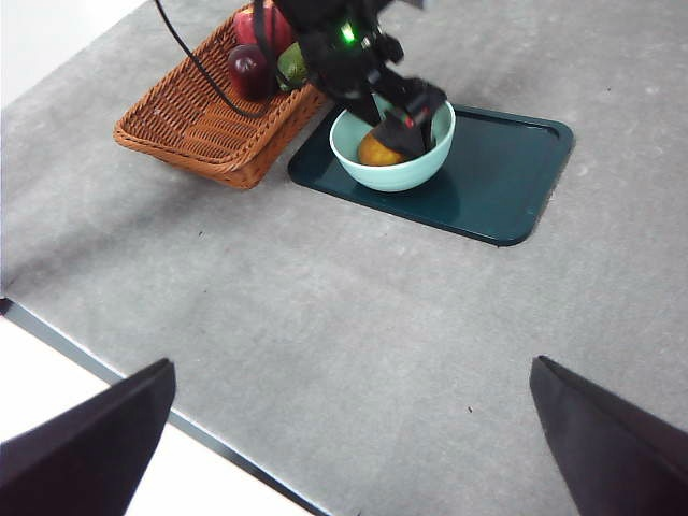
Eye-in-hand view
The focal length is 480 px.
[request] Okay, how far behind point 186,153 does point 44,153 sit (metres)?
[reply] 0.162 metres
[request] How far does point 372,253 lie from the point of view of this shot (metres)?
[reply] 0.450 metres
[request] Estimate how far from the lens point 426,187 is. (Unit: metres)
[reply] 0.480 metres
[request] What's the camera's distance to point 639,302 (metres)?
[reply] 0.374 metres
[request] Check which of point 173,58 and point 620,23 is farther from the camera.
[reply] point 173,58
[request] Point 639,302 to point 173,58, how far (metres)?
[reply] 0.692 metres
